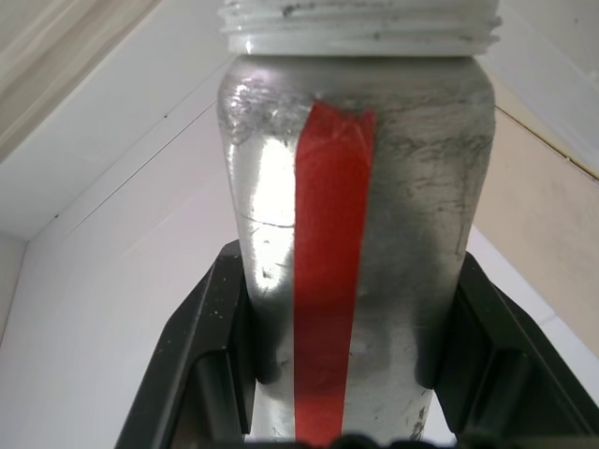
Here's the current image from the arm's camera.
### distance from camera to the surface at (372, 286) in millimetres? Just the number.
58

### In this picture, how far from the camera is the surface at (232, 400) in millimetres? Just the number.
63

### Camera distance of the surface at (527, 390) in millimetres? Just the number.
59

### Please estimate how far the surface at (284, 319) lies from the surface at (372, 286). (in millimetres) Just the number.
17

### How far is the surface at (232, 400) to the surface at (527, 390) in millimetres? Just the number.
49

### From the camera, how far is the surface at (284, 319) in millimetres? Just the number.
64

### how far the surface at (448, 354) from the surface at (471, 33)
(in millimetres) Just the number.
57

